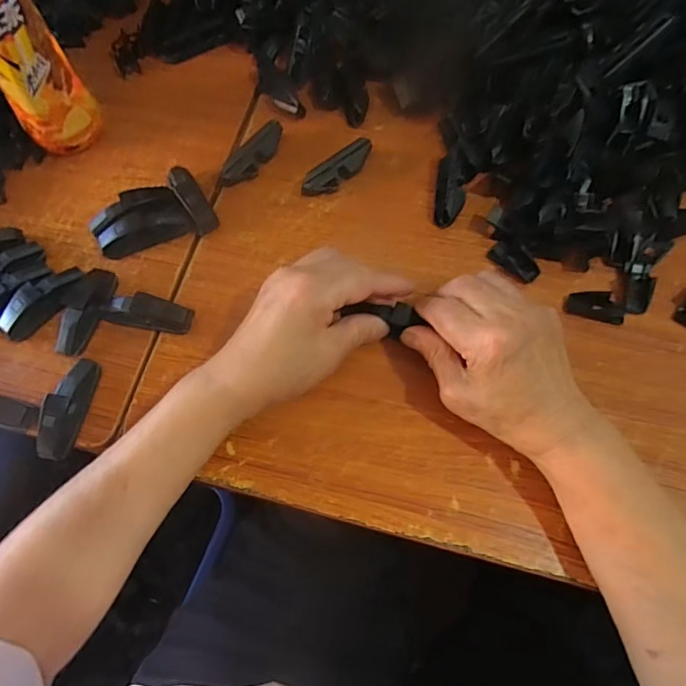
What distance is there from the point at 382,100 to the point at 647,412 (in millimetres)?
352

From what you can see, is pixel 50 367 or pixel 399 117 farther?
pixel 399 117

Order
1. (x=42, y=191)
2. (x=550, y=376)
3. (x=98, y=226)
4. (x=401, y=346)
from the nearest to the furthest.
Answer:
(x=550, y=376) < (x=401, y=346) < (x=98, y=226) < (x=42, y=191)

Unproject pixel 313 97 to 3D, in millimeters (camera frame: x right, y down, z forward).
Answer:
(-29, -234, 478)

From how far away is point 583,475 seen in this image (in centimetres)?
29.3

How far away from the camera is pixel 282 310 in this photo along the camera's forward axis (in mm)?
307

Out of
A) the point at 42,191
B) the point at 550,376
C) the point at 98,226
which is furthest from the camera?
the point at 42,191

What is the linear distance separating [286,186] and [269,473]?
0.809 ft

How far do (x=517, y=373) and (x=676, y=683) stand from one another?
18.3 centimetres

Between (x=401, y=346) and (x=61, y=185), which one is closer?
(x=401, y=346)

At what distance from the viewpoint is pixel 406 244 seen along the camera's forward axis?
41.2 centimetres

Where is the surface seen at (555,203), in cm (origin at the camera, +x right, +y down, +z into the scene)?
(17.0, -11.1, 40.5)

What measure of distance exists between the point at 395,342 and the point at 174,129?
0.990ft

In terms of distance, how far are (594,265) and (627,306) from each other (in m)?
0.042

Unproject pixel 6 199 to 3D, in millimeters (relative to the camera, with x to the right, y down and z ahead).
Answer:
(-306, -130, 442)

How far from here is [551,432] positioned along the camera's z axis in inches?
11.74

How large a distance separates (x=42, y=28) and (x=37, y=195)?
13.1 centimetres

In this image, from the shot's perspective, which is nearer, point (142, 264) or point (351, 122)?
point (142, 264)

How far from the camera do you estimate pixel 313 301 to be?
30.6 centimetres

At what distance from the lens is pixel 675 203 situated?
1.337 feet

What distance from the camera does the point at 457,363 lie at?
324 mm

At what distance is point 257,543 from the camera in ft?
1.363

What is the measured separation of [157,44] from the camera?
0.516 meters
